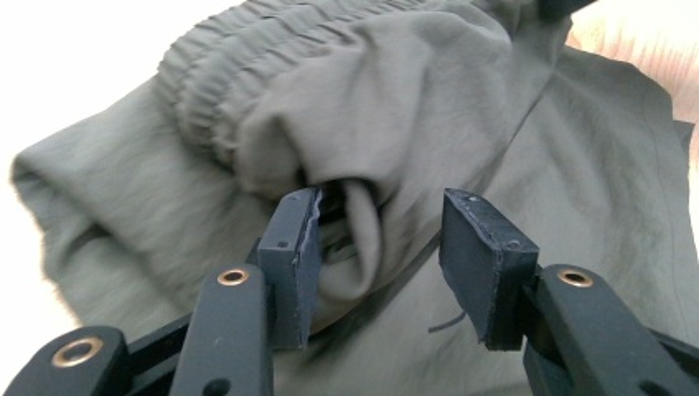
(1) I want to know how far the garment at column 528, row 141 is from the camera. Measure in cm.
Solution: 19.0 cm.
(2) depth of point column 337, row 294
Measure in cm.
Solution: 10.4 cm.
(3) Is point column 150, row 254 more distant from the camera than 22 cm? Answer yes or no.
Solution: No.
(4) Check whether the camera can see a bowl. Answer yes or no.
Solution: No.
